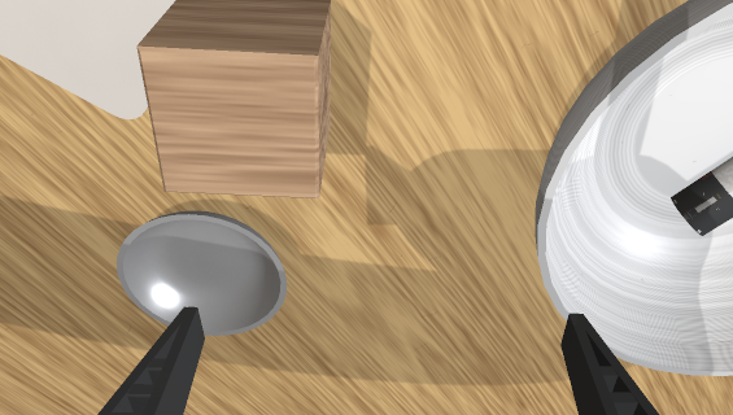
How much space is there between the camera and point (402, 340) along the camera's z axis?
1.125ft

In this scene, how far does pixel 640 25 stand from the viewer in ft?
0.740

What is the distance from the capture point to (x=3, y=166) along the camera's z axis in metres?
0.275

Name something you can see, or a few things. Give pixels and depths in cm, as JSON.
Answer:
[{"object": "bowl", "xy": [707, 108], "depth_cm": 24.3}, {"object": "block", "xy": [240, 94], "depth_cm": 18.7}]

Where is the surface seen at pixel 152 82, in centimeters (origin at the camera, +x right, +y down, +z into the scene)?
(-6.6, -3.9, 18.6)

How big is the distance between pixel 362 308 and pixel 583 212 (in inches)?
5.06

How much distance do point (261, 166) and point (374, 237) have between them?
10.4 cm

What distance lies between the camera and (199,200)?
284 mm

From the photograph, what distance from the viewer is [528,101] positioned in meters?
0.247

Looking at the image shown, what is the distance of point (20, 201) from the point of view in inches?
11.32

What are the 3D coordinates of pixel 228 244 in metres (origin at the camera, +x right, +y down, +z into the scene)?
(-0.067, 0.018, 0.296)

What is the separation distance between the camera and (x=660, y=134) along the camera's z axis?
251 mm

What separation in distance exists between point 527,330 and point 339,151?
0.507 ft

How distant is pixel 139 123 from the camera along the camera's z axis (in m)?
0.259
